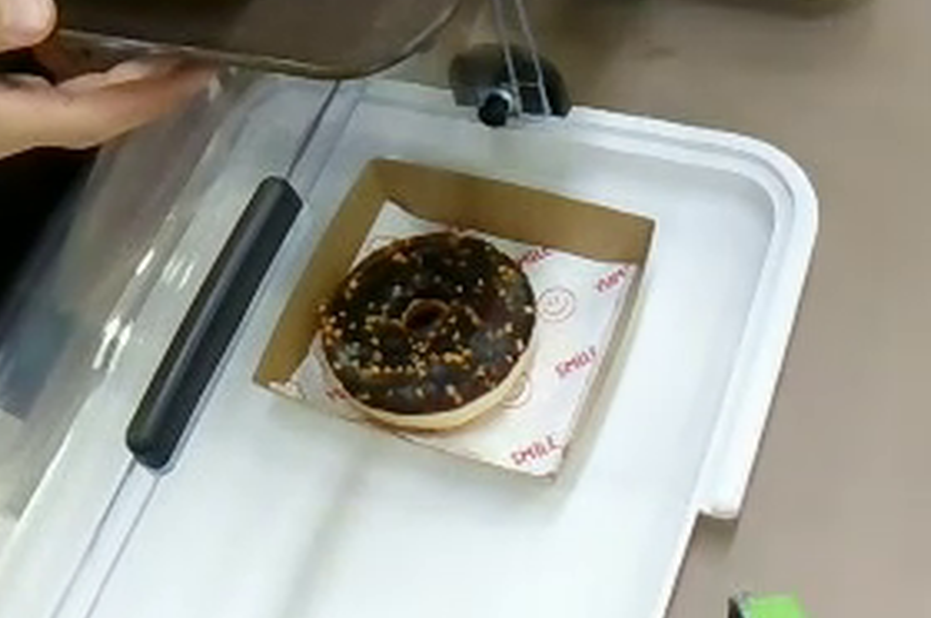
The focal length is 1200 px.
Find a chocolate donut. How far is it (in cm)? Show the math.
Position in the image: (427, 330)
Endpoints: (320, 330), (533, 330)
Apparent size = 533 - 320 = 213 px
Actual size ~ 9.2 cm
Distance from the camera = focal length * actual size / apparent size = 1200 * 9.2 / 213 = 51.8 cm
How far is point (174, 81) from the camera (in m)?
0.428
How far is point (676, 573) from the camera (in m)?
0.441
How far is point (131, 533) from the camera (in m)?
0.522
